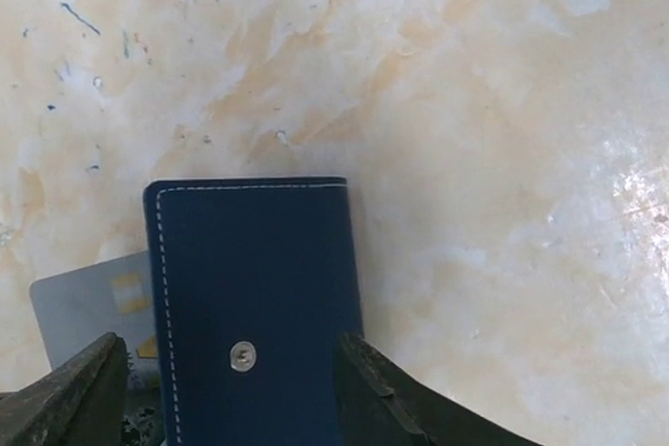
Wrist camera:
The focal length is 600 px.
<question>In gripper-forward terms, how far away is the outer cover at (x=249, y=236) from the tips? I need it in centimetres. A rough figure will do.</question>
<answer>4 cm</answer>
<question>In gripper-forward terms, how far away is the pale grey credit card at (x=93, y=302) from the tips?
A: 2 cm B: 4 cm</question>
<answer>A</answer>
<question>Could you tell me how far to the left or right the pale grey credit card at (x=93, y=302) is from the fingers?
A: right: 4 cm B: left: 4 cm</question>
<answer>B</answer>
